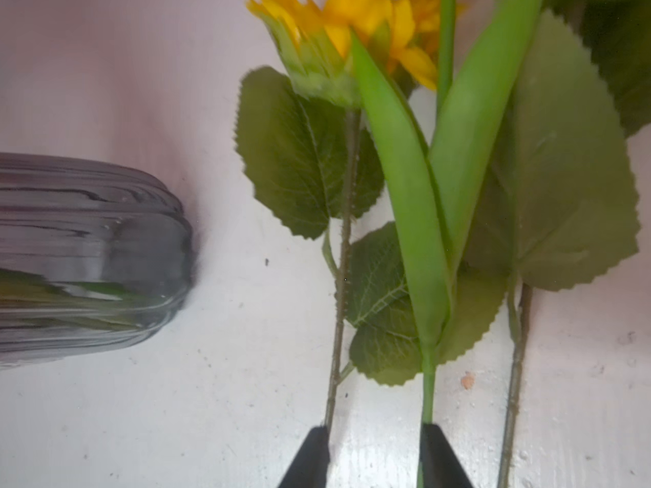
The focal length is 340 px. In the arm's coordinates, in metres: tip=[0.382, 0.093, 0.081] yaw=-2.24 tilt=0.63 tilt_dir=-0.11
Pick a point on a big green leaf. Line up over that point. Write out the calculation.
Big green leaf: at (289, 128)
Spot straight below the gripper: (433, 373)
Error right in the image ≈ -0.055 m
Error up in the image ≈ 0.102 m
Image right, in the arm's axes = (cos(yaw), sin(yaw)) = (cos(-2.24), sin(-2.24)) = (-0.620, -0.784)
Image up, in the arm's axes = (-sin(yaw), cos(yaw)) = (0.784, -0.620)
Move = error right × image right + error up × image up = -0.055 × (-0.620, -0.784) + 0.102 × (0.784, -0.620) = (0.114, -0.020) m
Goal = tip + move = (0.382, 0.093) + (0.114, -0.020) = (0.496, 0.073) m
Distance to move = √(0.114² + (-0.020)²) = 0.116 m
Lined up before the move (within 0.02 m)? 0.116 ≥ 0.02, so no
